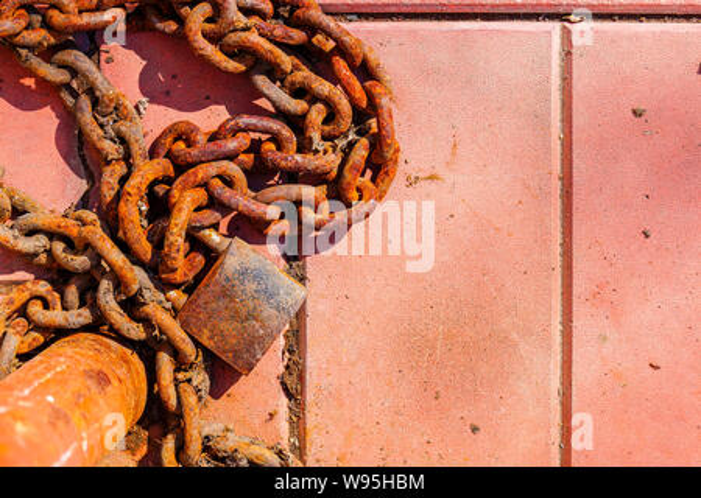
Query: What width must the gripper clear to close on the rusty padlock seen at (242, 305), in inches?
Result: about 2 in
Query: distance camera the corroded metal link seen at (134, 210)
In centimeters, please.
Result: about 41 cm
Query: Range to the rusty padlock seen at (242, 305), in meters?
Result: about 0.42 m
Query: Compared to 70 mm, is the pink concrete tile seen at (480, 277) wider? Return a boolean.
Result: true
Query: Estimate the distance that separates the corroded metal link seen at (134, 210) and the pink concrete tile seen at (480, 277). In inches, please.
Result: about 8 in
